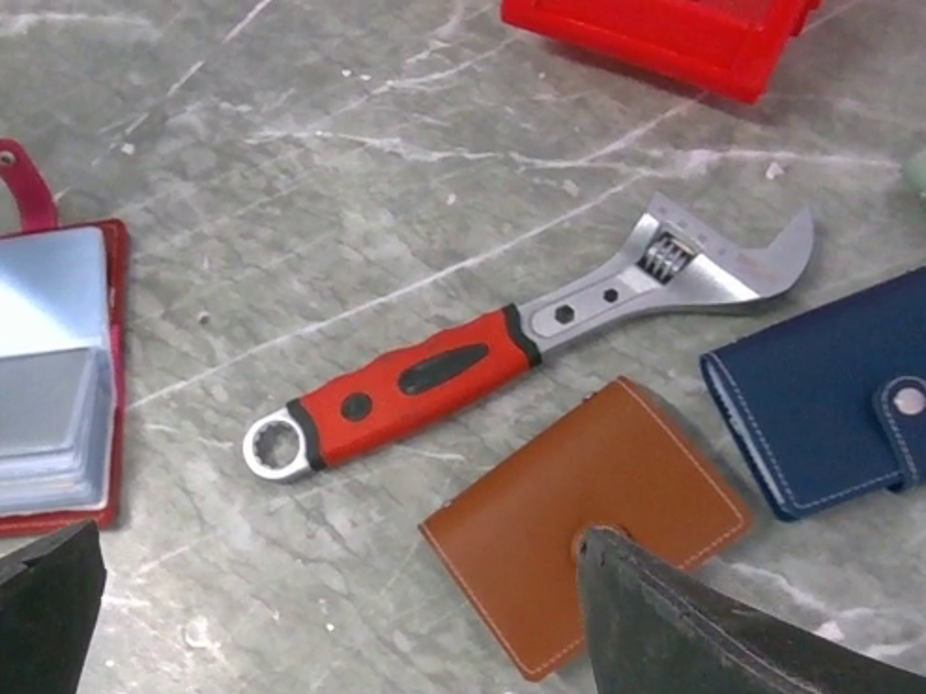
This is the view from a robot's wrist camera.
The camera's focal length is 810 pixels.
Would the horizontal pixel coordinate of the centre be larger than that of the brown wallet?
No.
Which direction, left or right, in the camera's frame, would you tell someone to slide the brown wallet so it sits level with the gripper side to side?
Left.
